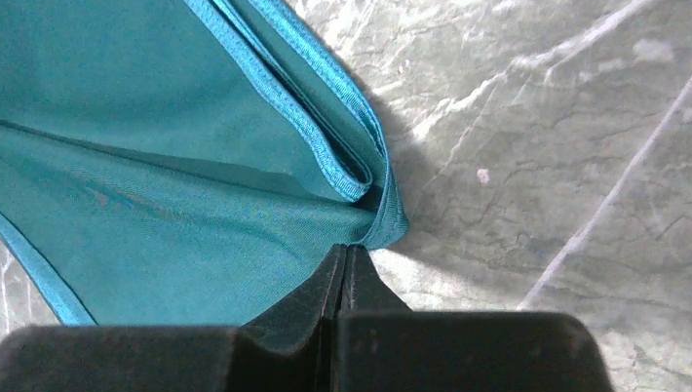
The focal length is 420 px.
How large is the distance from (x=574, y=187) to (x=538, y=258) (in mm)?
26

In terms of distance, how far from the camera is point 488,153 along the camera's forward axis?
13.0cm

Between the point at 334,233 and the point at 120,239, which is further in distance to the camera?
the point at 120,239

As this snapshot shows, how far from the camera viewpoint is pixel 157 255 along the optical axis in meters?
0.22

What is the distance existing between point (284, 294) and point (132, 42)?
4.98 inches

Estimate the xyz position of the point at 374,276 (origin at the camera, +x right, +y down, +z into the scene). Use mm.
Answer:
(8, 21, 110)

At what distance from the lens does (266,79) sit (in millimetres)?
157

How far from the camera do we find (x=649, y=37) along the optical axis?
0.10 metres

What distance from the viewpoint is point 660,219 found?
11.4 cm

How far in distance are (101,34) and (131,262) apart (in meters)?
0.12

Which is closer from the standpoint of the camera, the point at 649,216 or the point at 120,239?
the point at 649,216

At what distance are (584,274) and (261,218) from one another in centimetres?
12.0

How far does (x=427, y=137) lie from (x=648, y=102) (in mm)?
62

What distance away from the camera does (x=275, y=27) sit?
15.0 centimetres

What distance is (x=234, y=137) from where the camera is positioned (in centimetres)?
17.5

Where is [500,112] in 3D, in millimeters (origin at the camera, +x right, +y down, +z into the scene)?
(47, -25, 125)

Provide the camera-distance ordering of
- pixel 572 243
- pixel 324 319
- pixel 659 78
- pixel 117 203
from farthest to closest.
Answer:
pixel 117 203, pixel 572 243, pixel 659 78, pixel 324 319

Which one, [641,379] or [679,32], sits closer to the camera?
[679,32]

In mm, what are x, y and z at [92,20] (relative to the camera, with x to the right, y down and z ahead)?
(-113, -78, 193)

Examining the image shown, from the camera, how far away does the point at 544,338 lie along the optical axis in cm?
3.2

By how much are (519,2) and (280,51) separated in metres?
0.08

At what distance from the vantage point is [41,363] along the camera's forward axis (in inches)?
1.31

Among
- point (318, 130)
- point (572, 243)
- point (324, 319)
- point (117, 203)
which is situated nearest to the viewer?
point (324, 319)
